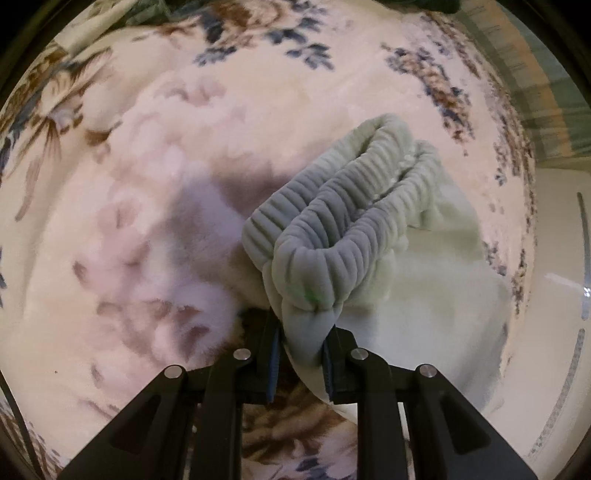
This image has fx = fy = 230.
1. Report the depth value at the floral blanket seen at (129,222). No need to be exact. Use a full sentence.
The floral blanket seen at (129,222) sits 11 cm from the camera.
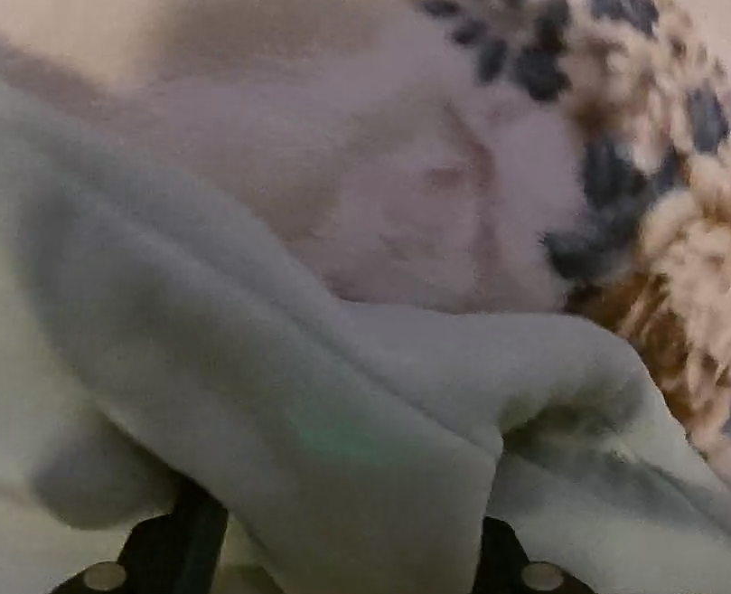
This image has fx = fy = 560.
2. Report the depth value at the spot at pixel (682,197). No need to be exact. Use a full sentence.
The spot at pixel (682,197) sits 16 cm from the camera.
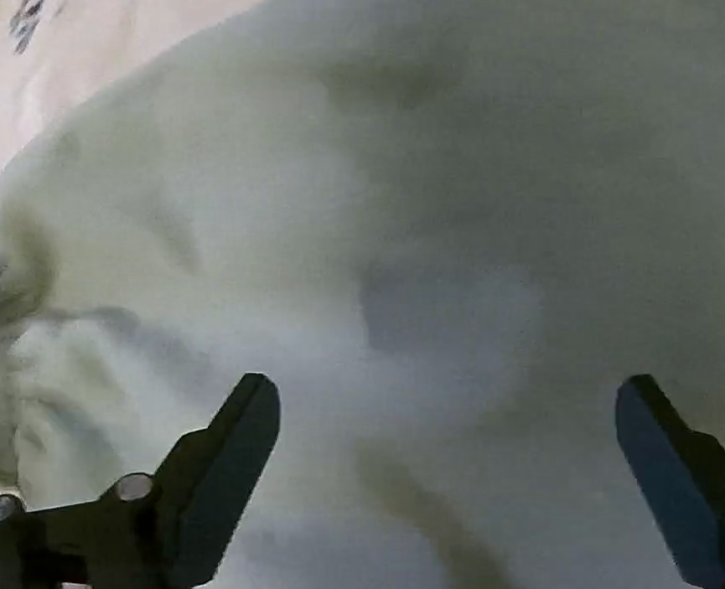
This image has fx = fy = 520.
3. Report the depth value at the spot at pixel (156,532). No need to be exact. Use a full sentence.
The spot at pixel (156,532) sits 7 cm from the camera.
